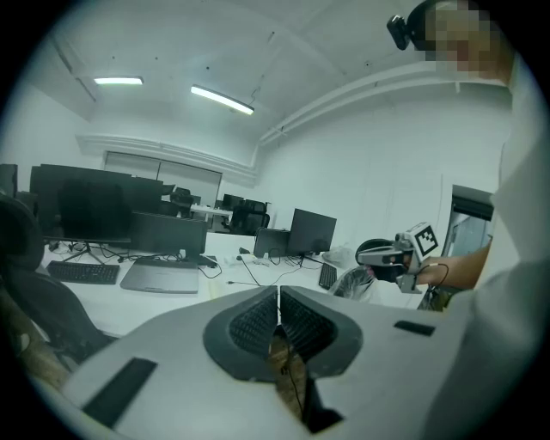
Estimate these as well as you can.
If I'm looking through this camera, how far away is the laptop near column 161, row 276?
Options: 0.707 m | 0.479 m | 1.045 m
0.479 m
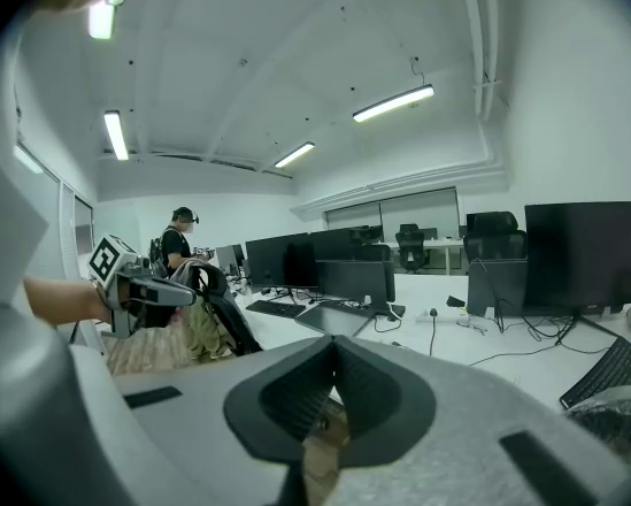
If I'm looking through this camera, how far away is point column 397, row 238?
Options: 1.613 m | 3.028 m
3.028 m
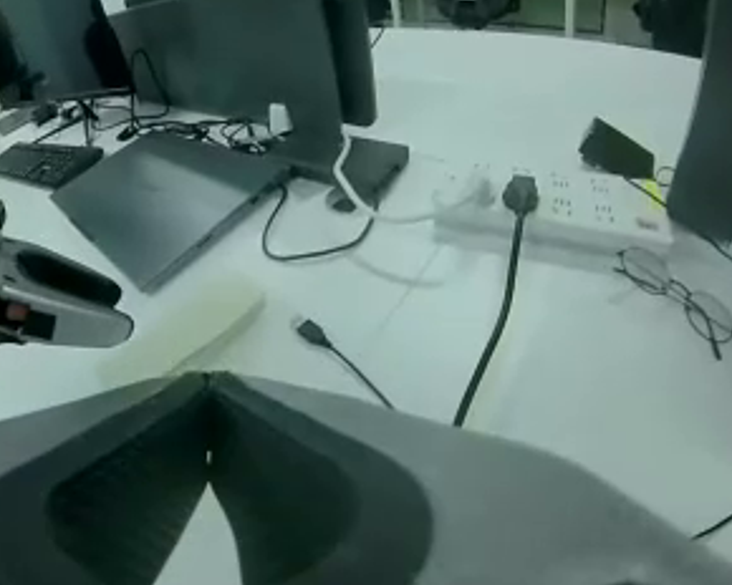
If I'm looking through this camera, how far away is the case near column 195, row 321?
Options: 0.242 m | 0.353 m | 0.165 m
0.353 m
